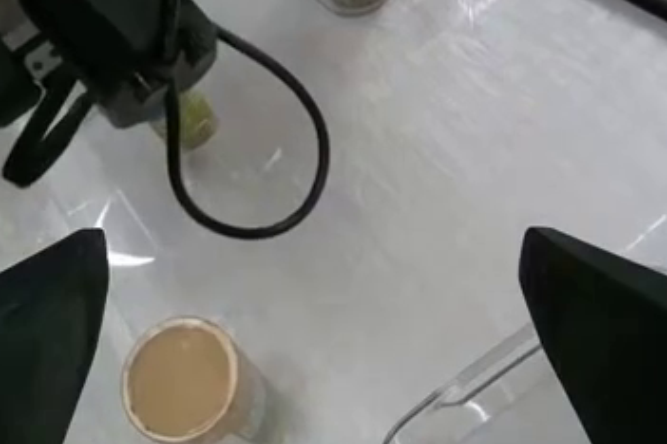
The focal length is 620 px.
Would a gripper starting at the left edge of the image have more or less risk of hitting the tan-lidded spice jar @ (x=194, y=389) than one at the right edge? More
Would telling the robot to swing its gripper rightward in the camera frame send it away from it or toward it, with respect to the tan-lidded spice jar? Away from it
